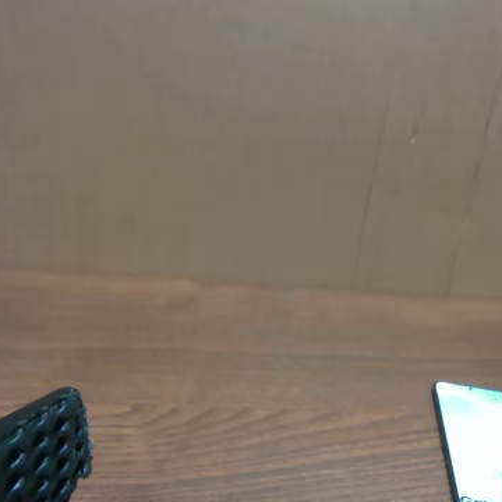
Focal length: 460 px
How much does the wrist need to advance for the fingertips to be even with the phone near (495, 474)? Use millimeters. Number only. 172
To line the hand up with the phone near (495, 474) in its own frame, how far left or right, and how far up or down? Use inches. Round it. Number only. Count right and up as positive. 6, -10
